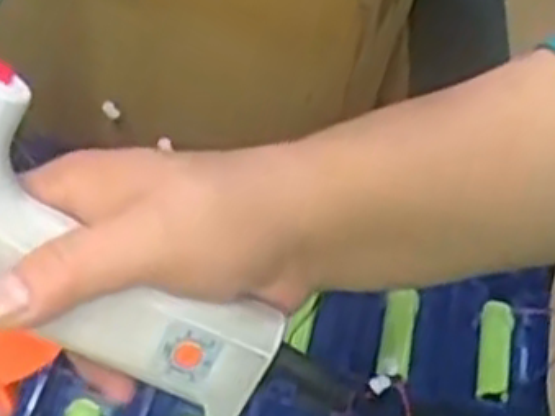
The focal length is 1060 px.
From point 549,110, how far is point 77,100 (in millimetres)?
231

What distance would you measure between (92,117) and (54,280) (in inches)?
8.33

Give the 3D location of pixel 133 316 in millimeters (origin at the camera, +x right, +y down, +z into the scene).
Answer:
(-47, 35, 341)

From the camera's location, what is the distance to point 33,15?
47.7cm

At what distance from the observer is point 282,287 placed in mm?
361

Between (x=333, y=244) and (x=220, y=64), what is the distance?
148mm

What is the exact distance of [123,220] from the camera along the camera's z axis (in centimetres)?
31.8

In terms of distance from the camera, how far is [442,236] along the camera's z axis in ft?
1.268

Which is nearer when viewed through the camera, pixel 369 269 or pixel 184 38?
pixel 369 269

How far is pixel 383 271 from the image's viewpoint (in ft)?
1.260

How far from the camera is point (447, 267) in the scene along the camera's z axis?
39.5 centimetres

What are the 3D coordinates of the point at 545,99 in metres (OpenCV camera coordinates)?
(0.096, -0.039, 0.382)

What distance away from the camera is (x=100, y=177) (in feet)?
1.131

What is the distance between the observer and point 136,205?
32.2 centimetres

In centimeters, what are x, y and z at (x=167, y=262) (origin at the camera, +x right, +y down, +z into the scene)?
(-3.4, 1.7, 32.5)

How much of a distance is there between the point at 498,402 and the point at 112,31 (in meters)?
0.238

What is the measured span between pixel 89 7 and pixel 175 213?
175 millimetres

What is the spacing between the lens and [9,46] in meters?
0.493

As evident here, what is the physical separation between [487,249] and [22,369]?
0.174 meters
